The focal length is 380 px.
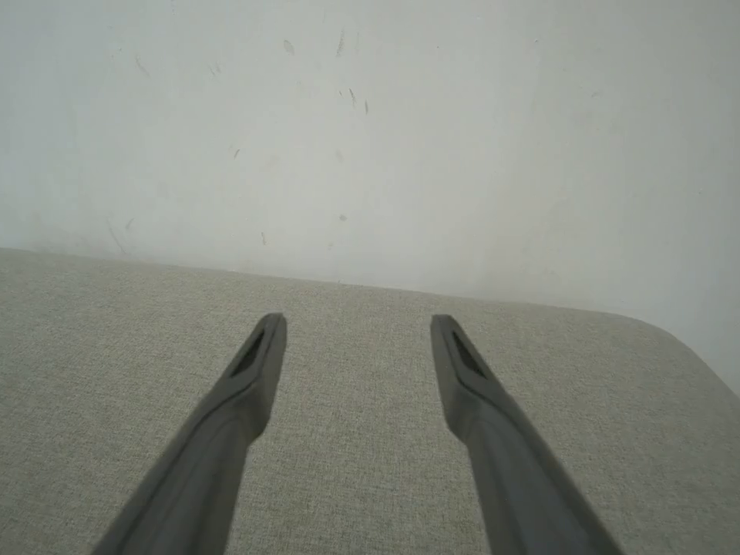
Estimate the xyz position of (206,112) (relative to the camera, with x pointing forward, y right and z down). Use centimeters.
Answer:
(50.1, -22.1, -22.2)

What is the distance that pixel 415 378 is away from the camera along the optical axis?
0.331m

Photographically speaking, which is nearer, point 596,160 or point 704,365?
point 704,365

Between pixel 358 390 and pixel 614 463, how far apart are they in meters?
0.195

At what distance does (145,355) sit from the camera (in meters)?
0.324

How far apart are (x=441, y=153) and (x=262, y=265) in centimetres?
32.9

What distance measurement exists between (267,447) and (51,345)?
0.229 meters

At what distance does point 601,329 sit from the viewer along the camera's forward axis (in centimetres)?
45.1

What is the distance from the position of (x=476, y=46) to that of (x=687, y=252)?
40.9 centimetres

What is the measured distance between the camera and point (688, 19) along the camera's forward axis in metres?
0.396

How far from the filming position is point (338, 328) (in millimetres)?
387

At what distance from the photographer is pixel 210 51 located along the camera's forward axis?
1.512 feet

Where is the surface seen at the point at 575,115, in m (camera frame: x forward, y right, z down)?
(0.459, 0.245, -0.194)

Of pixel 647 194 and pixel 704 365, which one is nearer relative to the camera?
pixel 704 365

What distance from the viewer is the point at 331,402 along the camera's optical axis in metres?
0.298

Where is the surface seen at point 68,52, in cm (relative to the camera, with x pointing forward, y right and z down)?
(47.6, -40.1, -29.9)

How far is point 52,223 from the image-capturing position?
0.629 meters

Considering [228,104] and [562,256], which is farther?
[562,256]

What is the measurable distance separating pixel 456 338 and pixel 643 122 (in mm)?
511

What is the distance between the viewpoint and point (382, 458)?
0.860 ft

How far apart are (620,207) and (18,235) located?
97.8 centimetres

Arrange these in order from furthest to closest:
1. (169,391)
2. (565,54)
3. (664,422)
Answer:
1. (565,54)
2. (664,422)
3. (169,391)

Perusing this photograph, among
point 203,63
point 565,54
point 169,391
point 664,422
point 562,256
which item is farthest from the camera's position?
point 562,256
